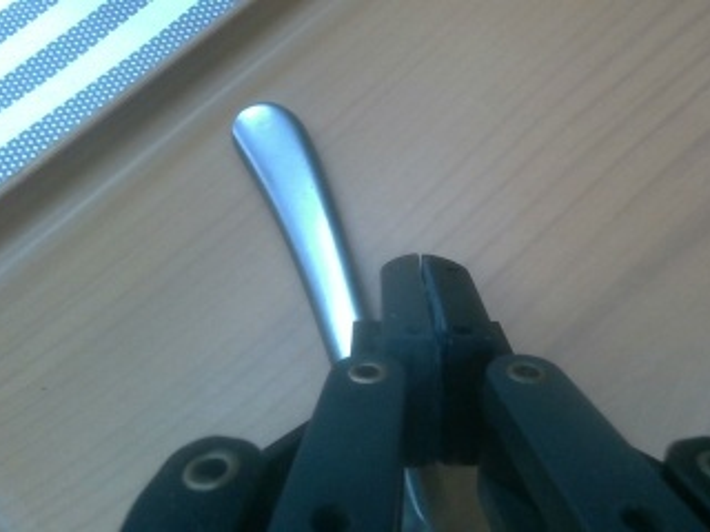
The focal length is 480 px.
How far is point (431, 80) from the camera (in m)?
0.133
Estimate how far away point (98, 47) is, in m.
0.146
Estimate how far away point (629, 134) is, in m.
0.126
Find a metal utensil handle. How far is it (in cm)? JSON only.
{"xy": [274, 142], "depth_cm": 12.5}
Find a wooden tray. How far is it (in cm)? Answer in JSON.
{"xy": [580, 145], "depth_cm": 12.6}
